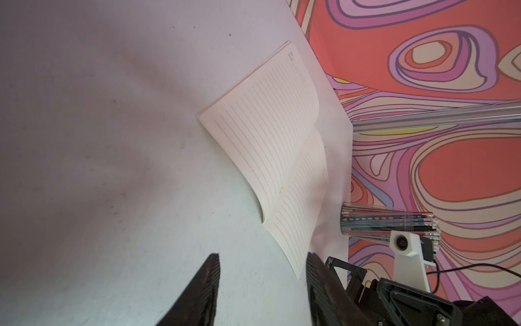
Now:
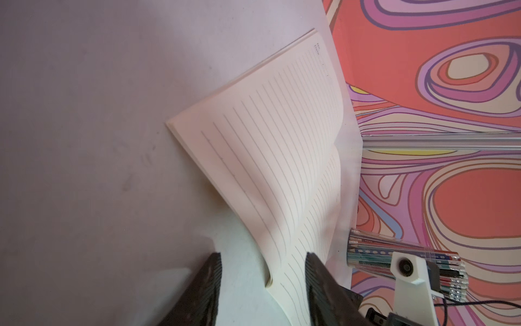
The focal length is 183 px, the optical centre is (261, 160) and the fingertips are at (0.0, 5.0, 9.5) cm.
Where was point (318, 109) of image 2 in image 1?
[296, 101]
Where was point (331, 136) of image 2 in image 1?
[308, 122]
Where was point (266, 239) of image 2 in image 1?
[259, 190]
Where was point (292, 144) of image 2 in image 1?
[274, 131]
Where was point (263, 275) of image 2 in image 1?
[259, 213]
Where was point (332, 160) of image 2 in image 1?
[315, 141]
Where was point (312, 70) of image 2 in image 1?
[288, 72]
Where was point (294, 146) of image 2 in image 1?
[276, 132]
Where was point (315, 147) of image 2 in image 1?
[292, 131]
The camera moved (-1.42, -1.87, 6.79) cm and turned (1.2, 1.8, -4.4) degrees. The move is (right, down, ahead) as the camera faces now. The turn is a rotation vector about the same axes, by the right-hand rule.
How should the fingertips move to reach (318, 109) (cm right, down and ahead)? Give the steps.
In image 1: (296, 101)
Lens distortion: small
With the camera's turn undone = (296, 101) rotated by (-1.2, -1.8, 4.4) degrees = (294, 108)
Shift in x = 294 - 318 = -24 px
Pixels from centre = 294 - 261 = 33 px
Depth = (focal length * move right - pixels from centre * move ahead) / shift = (183 * (-1.42) - 33 * 6.79) / (-24) = (-259.86 - 224.07) / (-24) = -483.93 / (-24) = 20.2 cm
Right of the camera ≈ 6.3 cm
Down from the camera ≈ -5.3 cm
Offset = (right, down, depth) - fingertips = (6.3, -5.3, 20.2) - (0.0, 5.0, 9.5) = (6.3, -10.3, 10.7) cm
Would the fingertips close on that exact spot? no
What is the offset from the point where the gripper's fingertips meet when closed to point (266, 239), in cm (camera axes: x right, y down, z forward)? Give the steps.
In image 1: (259, 190)
Lens distortion: small
With the camera's turn undone = (259, 190) rotated by (-1.2, -1.8, 4.4) degrees = (251, 194)
Shift in y = 194 - 239 = -45 px
Pixels from centre = 194 - 160 = 34 px
Depth = (focal length * move down - pixels from centre * move ahead) / shift = (183 * (-1.87) - 34 * 6.79) / (-45) = (-342.21 - 230.86) / (-45) = -573.07 / (-45) = 12.7 cm
Right of the camera ≈ 0.3 cm
Down from the camera ≈ 5.2 cm
Offset = (right, down, depth) - fingertips = (0.3, 5.2, 12.7) - (0.0, 5.0, 9.5) = (0.3, 0.2, 3.2) cm
Would the fingertips close on that exact spot? no
